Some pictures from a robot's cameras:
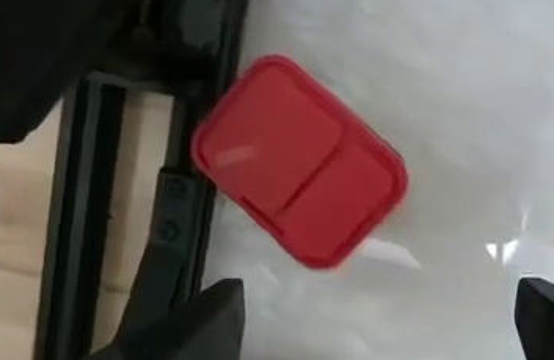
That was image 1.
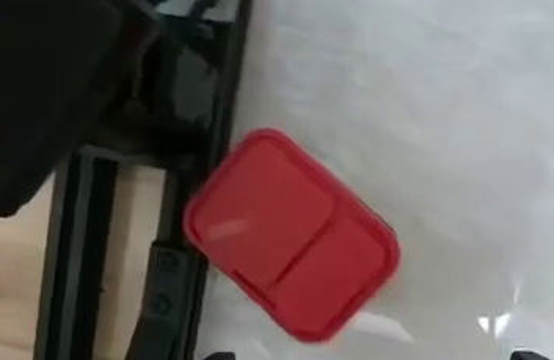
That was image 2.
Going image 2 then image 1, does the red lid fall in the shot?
no
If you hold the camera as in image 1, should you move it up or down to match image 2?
up
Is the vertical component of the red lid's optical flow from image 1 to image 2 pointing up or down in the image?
down
